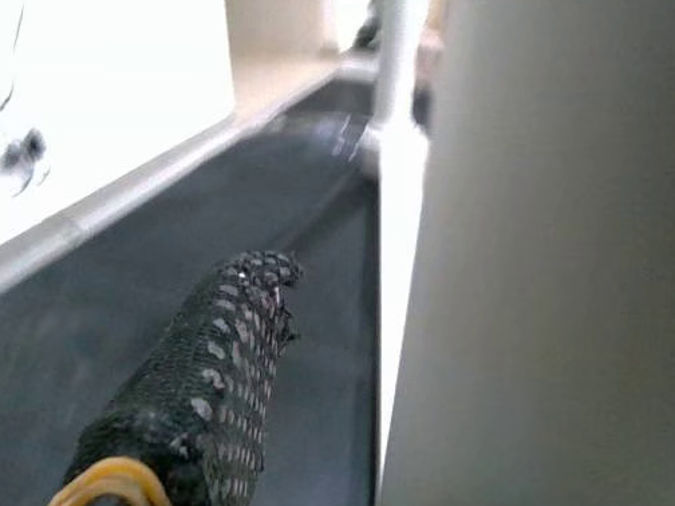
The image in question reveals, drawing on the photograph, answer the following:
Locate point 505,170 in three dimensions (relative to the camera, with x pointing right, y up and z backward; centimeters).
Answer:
(1.6, 0.8, -5.0)

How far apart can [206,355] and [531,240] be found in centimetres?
4.1

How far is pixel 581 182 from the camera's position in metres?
0.047

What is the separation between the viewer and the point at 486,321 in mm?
56

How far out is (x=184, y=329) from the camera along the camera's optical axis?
0.237 ft

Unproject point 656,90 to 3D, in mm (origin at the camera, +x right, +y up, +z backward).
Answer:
(26, 13, -42)

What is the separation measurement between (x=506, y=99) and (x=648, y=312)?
2.5cm

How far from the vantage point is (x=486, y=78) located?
51 millimetres

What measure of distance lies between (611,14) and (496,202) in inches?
0.73

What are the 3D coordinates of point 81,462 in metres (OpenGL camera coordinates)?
(-0.029, -0.024, -0.064)

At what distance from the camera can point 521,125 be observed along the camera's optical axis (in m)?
0.049

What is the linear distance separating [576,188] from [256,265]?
2.14 inches

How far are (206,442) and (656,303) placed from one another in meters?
0.050

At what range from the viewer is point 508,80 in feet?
0.162

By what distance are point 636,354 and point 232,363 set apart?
0.152 ft

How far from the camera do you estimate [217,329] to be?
0.072 metres

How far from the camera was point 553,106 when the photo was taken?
0.152ft

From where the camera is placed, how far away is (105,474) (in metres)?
0.062
